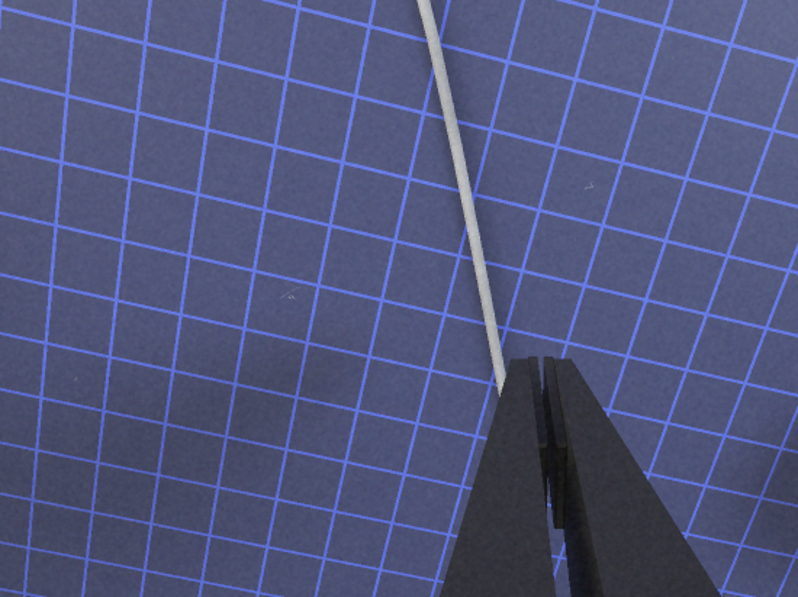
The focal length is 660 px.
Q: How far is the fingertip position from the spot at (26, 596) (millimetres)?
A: 199 mm
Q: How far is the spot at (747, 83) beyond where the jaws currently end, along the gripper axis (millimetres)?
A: 59 mm
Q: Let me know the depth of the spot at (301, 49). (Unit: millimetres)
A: 167 mm
